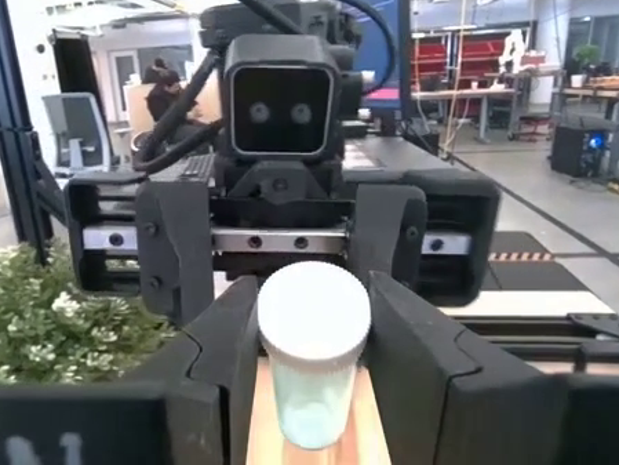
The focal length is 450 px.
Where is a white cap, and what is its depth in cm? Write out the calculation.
Pixel: (313, 300)
Opposite edges: (313, 261), (313, 367)
Size in the image = 367 − 261 = 106 px
Physical size ≈ 2.6 cm
Distance from the camera = focal length × physical size ÷ size in the image = 450 × 2.6 ÷ 106 = 11.0 cm
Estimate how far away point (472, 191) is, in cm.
19.0
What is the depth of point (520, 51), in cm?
470.8
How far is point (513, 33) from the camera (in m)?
4.66
